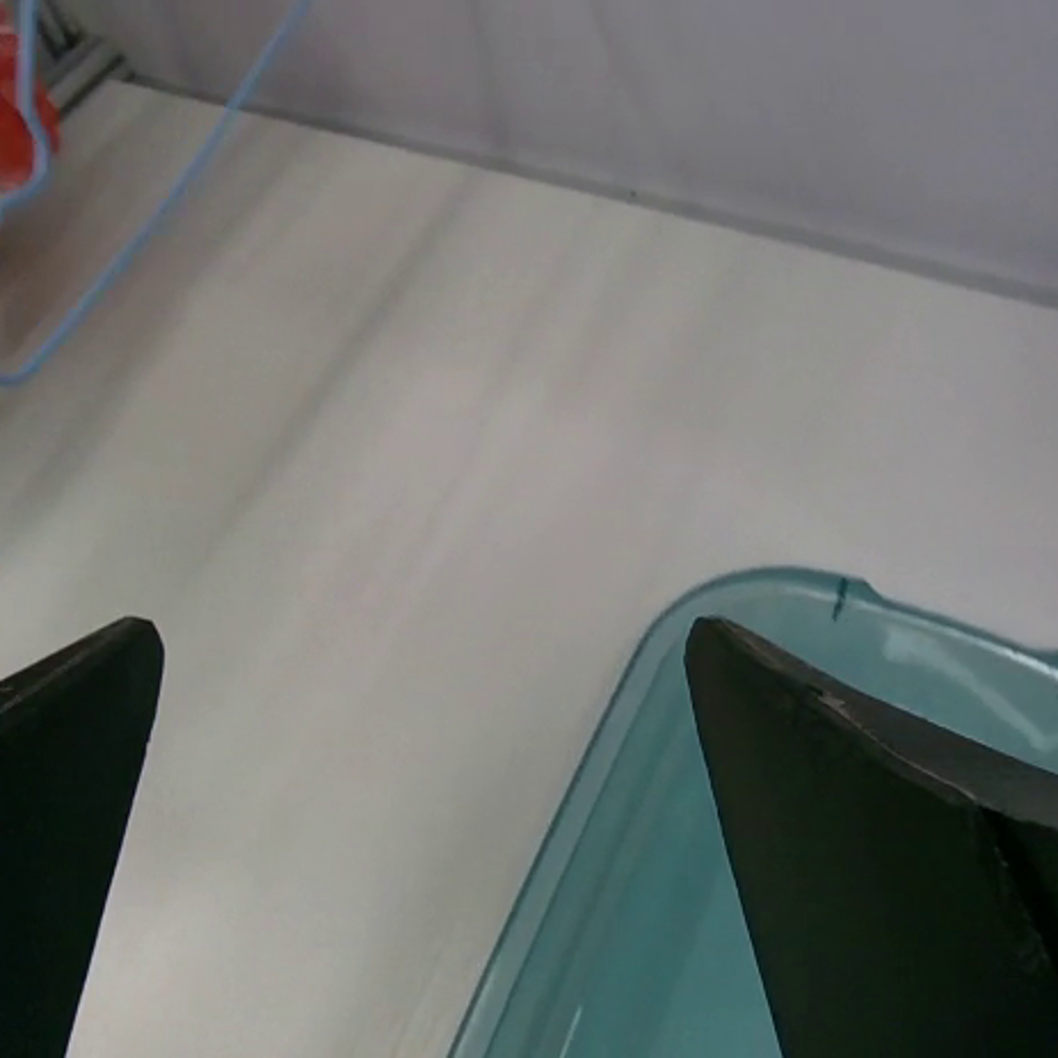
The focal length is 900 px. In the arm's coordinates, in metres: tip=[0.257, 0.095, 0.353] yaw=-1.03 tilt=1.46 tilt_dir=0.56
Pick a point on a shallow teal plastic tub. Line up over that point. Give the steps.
Shallow teal plastic tub: pixel (622, 956)
Spot straight below the gripper: (530, 937)
Error right in the picture: about 0.041 m
Error up in the picture: about -0.005 m
Picture right, in the arm's axes = (cos(yaw), sin(yaw)) = (cos(-1.03), sin(-1.03)) = (0.515, -0.857)
Picture up, in the arm's axes = (-sin(yaw), cos(yaw)) = (0.857, 0.515)
Move = error right * picture right + error up * picture up = 0.041 * (0.515, -0.857) + (-0.005) * (0.857, 0.515) = (0.017, -0.038) m
Goal = tip + move = (0.257, 0.095) + (0.017, -0.038) = (0.274, 0.057) m
Length of the move = sqrt(0.017^2 + (-0.038)^2) = 0.042 m
Lined up before moving (within 0.02 m)? 0.042 >= 0.02, so no
